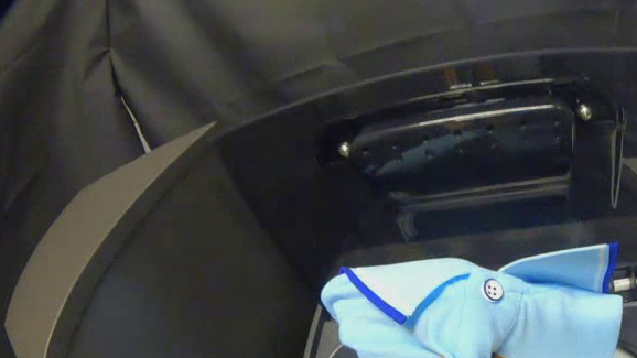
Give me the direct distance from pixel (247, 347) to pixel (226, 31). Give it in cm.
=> ~76.6 cm
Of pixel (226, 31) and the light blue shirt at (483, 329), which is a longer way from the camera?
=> Pixel (226, 31)
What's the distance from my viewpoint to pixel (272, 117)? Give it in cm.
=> ~24.5 cm
